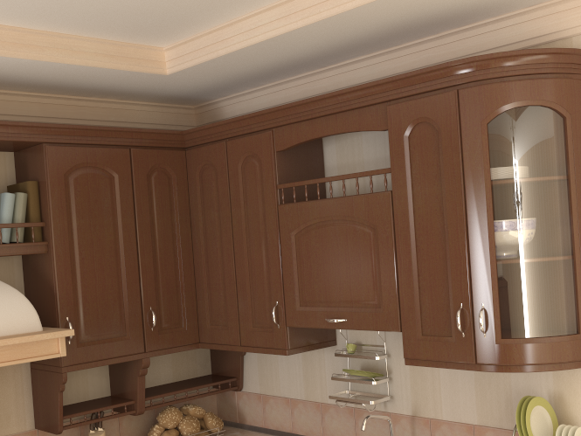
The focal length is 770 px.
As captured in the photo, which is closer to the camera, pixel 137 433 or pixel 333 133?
pixel 333 133

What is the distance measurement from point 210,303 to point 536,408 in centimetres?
157

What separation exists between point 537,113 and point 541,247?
0.43 m

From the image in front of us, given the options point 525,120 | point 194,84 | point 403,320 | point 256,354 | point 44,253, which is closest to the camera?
point 525,120

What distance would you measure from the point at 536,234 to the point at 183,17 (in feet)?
4.78

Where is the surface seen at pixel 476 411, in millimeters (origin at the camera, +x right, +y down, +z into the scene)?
(704, 734, 2907)

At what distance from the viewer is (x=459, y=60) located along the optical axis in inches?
99.8

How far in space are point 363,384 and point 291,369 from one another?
450mm

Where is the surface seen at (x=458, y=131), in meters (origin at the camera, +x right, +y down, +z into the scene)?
(0.55, -0.28, 2.58)

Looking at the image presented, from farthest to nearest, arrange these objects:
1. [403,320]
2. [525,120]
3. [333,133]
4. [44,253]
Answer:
1. [44,253]
2. [333,133]
3. [403,320]
4. [525,120]

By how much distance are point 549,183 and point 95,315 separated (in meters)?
1.91

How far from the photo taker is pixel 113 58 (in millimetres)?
3101

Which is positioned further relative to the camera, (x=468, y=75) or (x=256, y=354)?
(x=256, y=354)

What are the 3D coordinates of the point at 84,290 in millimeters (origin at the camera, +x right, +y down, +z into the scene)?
(-871, 306, 3255)

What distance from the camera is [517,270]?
2.49m

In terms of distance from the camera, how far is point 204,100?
12.9 feet

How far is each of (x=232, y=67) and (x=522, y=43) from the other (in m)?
1.17

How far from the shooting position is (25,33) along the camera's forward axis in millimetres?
2840

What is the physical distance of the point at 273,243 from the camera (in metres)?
3.24

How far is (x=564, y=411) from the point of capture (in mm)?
2652

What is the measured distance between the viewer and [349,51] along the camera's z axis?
3.11 meters

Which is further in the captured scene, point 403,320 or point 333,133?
point 333,133

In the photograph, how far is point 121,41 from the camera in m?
3.10
